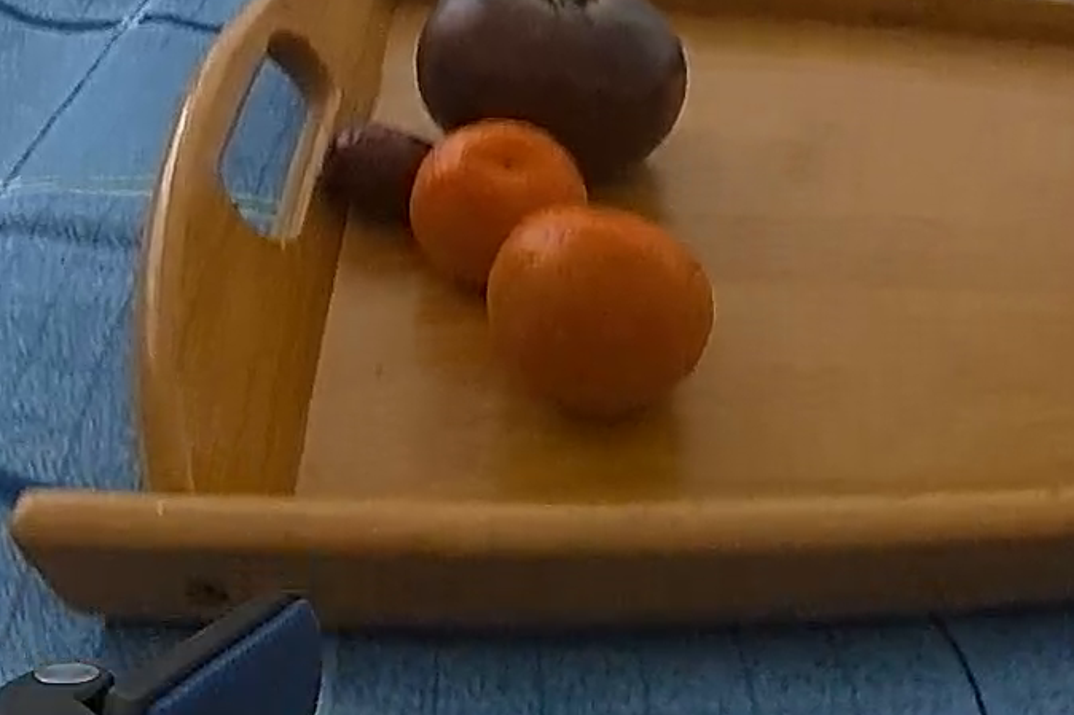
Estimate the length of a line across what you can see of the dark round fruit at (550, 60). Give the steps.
True size ≈ 6.6 cm
Opposite edges: (428, 18), (682, 106)
Apparent size = sqrt((682 - 428)^2 + (106 - 18)^2) = 269 px
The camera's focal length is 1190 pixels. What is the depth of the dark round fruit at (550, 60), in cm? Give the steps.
Distance from the camera = focal length * true size / apparent size = 1190 * 6.6 / 269 = 29.2 cm
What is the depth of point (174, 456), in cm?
18.4
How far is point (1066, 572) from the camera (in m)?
0.20
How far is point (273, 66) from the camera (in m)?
0.33
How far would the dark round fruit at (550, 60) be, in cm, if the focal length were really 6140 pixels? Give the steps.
Distance from the camera = focal length * true size / apparent size = 6140 * 6.6 / 269 = 150.6 cm
